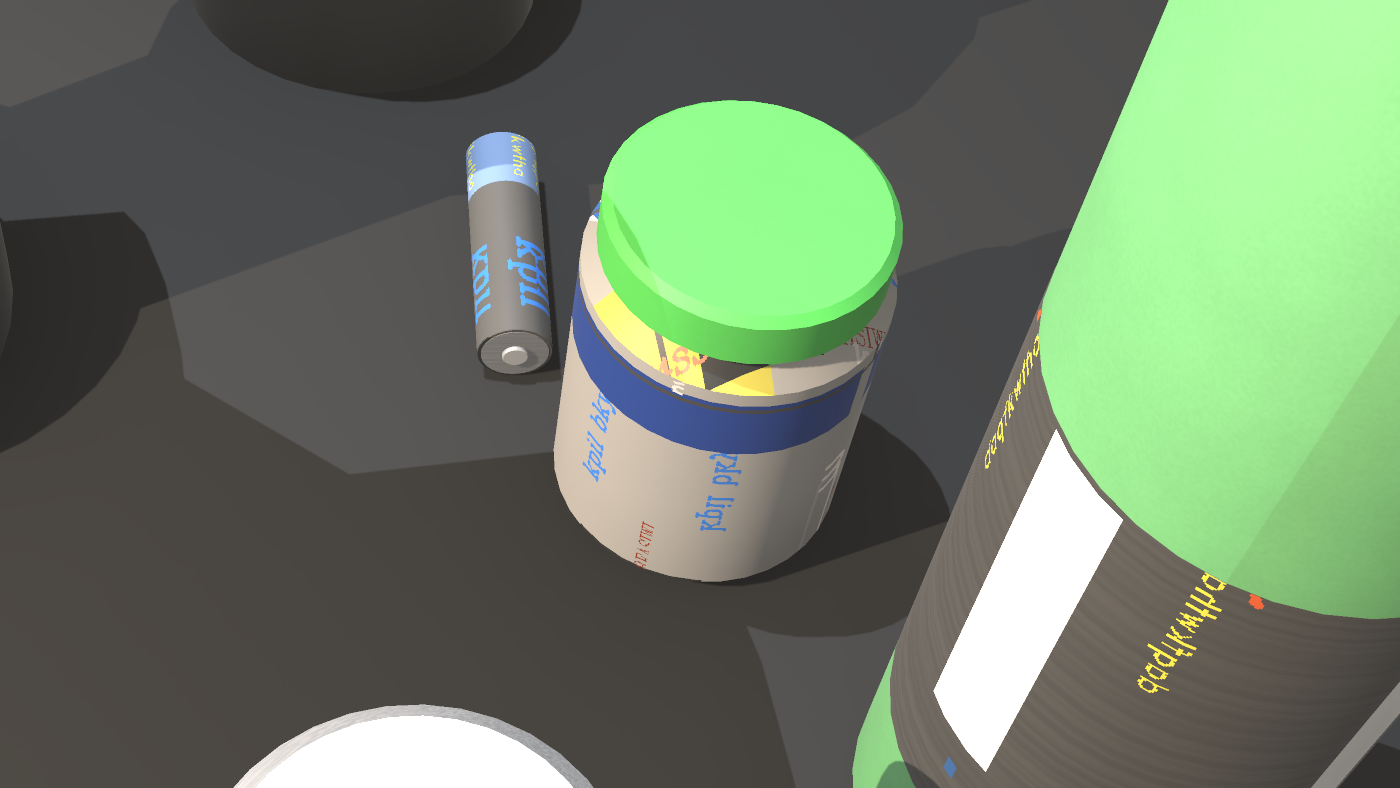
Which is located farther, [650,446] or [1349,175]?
[650,446]

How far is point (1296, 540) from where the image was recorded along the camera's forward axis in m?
0.29

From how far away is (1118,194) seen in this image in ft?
0.97

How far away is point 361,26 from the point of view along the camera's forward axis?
53.7 centimetres

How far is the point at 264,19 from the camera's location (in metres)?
0.54

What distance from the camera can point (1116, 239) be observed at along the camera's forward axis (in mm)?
296

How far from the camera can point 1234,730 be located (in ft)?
1.10

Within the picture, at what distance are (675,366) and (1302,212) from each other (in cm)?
17.8

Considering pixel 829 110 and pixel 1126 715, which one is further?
pixel 829 110

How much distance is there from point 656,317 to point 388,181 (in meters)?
0.15

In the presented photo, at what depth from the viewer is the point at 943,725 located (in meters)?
0.39

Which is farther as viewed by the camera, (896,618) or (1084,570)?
(896,618)

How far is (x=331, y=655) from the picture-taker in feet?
1.49

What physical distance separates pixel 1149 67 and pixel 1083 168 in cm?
29.2

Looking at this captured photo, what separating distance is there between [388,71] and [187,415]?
0.12 m

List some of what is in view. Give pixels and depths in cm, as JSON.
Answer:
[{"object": "jar", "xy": [723, 337], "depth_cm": 40.4}]

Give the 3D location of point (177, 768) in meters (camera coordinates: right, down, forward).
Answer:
(-0.110, 0.079, 0.434)

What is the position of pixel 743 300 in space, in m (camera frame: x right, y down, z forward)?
(0.008, -0.018, 0.403)
